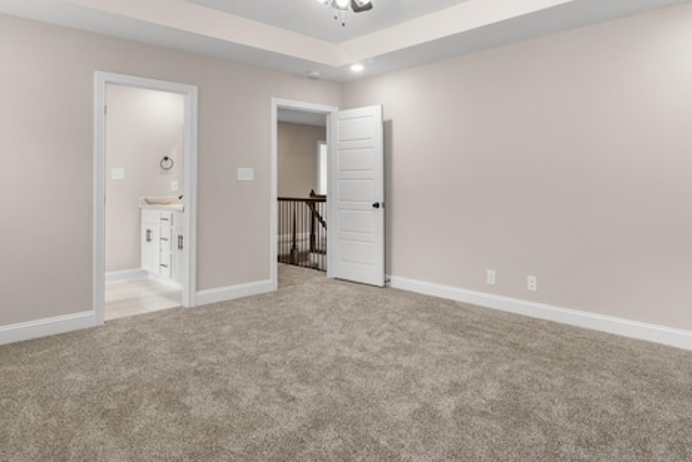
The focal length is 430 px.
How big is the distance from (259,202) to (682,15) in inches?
161

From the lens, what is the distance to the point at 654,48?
3.06 metres

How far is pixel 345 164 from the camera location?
209 inches

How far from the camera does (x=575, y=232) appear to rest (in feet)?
11.8

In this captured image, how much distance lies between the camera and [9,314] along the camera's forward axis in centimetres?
349

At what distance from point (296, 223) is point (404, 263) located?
3.13 m

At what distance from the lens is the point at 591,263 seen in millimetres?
3523

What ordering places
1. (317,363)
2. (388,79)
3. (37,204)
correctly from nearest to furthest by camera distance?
(317,363), (37,204), (388,79)

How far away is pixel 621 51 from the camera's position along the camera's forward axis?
322cm

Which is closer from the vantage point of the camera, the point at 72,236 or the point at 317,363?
the point at 317,363

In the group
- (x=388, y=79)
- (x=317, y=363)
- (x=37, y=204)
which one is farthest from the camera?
(x=388, y=79)

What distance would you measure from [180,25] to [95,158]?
1.33 m

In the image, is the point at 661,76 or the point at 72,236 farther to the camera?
the point at 72,236

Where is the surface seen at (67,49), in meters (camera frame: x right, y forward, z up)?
(-2.26, 3.56, 1.48)

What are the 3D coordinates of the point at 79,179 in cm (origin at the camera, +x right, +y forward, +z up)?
(-220, 370, 44)

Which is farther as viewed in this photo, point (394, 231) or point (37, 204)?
point (394, 231)

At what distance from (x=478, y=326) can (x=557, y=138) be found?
1.75 meters

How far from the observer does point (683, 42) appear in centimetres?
292

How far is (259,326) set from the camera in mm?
3790

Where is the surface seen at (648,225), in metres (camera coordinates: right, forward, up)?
(2.32, 3.21, 0.05)

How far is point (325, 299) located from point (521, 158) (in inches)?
94.0

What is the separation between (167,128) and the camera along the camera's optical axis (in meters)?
5.94

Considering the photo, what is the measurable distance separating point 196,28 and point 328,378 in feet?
10.1
